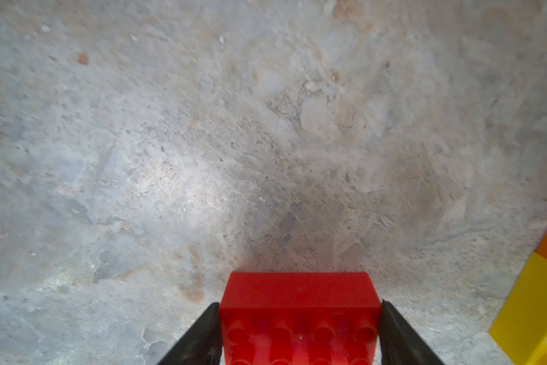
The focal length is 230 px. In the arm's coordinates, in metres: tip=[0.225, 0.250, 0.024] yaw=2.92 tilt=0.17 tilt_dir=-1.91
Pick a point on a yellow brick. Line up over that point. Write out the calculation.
Yellow brick: pixel (544, 318)
Where the gripper would land: (299, 310)
Offset right in the image ≈ 0.103 m
Offset up in the image ≈ -0.002 m
Image right, in the arm's axes = (cos(yaw), sin(yaw)) = (cos(2.92), sin(2.92)) = (-0.976, 0.220)
Image up, in the arm's axes = (-sin(yaw), cos(yaw)) = (-0.220, -0.976)
Move = offset right * image right + offset up * image up = 0.103 * (-0.976, 0.220) + (-0.002) * (-0.220, -0.976) = (-0.100, 0.025) m
New position = tip + move = (0.225, 0.250) + (-0.100, 0.025) = (0.125, 0.275) m
Length of the move = sqrt((-0.100)^2 + 0.025^2) = 0.103 m
Lined up before the move (within 0.02 m)? 0.103 >= 0.02, so no
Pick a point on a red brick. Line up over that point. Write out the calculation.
Red brick: pixel (298, 291)
Where the gripper would land: (299, 310)
Offset right in the image ≈ -0.001 m
Offset up in the image ≈ 0.010 m
Image right, in the arm's axes = (cos(yaw), sin(yaw)) = (cos(2.92), sin(2.92)) = (-0.976, 0.220)
Image up, in the arm's axes = (-sin(yaw), cos(yaw)) = (-0.220, -0.976)
Move = offset right * image right + offset up * image up = -0.001 * (-0.976, 0.220) + 0.010 * (-0.220, -0.976) = (-0.001, -0.010) m
New position = tip + move = (0.225, 0.250) + (-0.001, -0.010) = (0.224, 0.240) m
Length of the move = sqrt((-0.001)^2 + (-0.010)^2) = 0.010 m
Lined up before the move (within 0.02 m)? 0.010 < 0.02, so yes
